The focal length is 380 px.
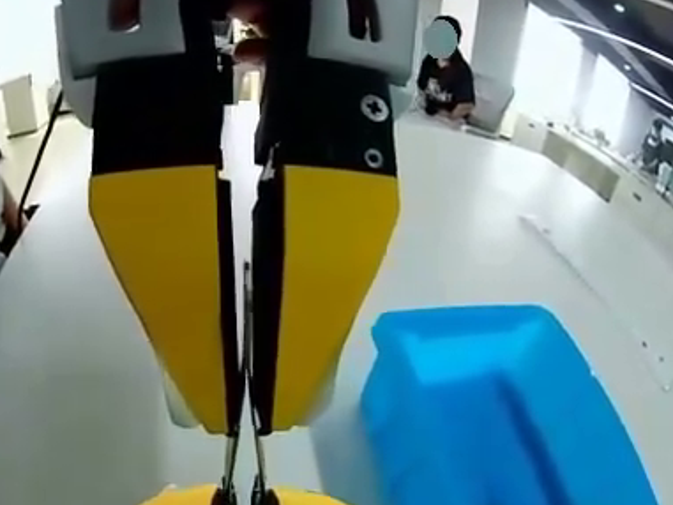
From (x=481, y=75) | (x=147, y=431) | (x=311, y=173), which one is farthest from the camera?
(x=481, y=75)

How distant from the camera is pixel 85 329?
0.588 feet

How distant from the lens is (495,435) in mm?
176

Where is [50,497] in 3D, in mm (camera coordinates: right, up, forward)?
(-116, -100, 96)

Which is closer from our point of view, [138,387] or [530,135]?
[138,387]

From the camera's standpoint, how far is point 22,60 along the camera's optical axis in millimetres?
2624

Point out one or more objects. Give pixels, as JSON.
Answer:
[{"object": "thin metal tweezers", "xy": [258, 458]}]

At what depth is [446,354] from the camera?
183 millimetres

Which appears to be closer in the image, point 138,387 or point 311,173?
point 311,173

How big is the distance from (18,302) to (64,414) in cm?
10.7

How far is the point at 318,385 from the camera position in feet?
0.204

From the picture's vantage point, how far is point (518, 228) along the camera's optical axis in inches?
17.16

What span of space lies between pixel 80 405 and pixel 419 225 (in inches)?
12.81

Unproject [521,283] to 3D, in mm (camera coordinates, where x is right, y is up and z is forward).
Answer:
(177, -21, 323)

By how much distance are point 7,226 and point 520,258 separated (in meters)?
0.965

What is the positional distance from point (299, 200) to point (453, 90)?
7.442 ft

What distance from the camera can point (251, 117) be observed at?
62.4 centimetres

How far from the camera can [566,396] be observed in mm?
171
